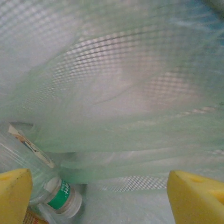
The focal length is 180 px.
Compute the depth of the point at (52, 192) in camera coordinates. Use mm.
About 242 millimeters.

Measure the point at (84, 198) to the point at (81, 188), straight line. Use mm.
About 14 millimeters.

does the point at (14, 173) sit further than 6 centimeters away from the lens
Yes.

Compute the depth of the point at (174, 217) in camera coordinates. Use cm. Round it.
About 9 centimeters.

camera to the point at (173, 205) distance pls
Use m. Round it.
About 0.09 meters.

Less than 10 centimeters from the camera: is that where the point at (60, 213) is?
No.

